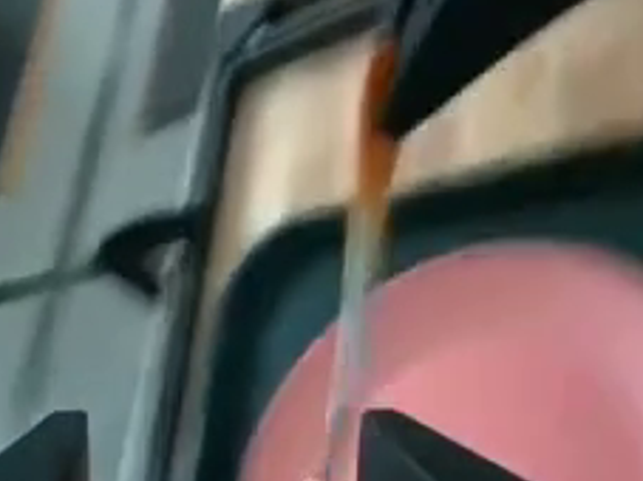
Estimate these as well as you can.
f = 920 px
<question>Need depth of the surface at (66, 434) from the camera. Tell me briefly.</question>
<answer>Close to 92 mm.</answer>
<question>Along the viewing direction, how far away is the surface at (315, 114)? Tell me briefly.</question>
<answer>Depth: 687 mm.</answer>
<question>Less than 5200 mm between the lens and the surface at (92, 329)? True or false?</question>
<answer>True</answer>
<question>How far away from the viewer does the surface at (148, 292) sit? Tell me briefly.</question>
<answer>Somewhere near 696 mm.</answer>
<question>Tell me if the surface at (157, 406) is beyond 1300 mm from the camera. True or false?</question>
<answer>False</answer>
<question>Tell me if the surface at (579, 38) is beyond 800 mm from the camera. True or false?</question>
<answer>False</answer>
